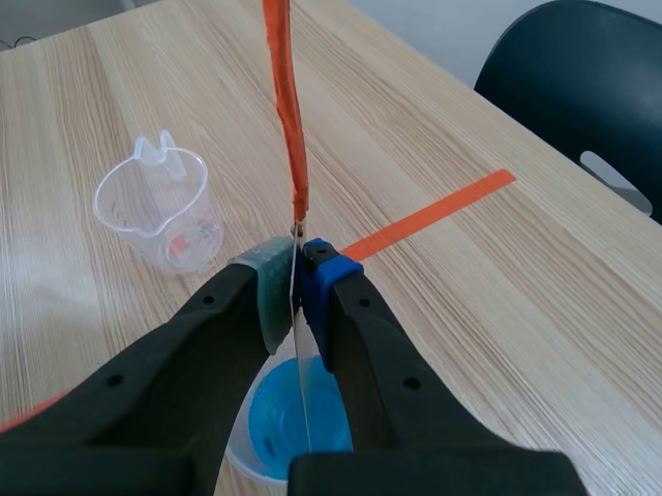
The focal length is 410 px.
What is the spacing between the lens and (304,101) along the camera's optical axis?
1.681 feet

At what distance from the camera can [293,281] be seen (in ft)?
0.386

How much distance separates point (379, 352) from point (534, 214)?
358 mm

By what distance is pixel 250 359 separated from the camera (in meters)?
0.101

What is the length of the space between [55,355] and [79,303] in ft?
0.165

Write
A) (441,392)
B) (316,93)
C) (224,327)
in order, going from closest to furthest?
1. (441,392)
2. (224,327)
3. (316,93)

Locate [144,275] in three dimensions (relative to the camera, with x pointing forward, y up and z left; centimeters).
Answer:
(38.3, -2.8, 18.4)

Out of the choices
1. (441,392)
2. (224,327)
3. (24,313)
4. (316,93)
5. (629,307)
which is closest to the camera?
(441,392)

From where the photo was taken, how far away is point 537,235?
36.7 cm

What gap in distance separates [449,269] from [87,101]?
54.1cm

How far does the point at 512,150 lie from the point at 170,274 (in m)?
0.371

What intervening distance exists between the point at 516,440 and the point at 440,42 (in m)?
0.926

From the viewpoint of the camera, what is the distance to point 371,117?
1.583ft

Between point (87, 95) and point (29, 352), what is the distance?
38.8cm

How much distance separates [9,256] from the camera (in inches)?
16.24

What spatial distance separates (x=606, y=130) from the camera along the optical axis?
1.472 ft

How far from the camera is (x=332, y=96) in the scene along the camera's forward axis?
51.3 cm

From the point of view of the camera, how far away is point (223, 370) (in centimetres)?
8.8

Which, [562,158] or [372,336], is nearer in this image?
[372,336]

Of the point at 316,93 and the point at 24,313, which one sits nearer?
the point at 24,313

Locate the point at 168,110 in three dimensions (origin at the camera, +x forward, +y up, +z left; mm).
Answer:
(531, 180, 224)

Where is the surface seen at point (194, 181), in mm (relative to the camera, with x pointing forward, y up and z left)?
(367, 59, 130)

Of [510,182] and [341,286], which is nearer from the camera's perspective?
[341,286]
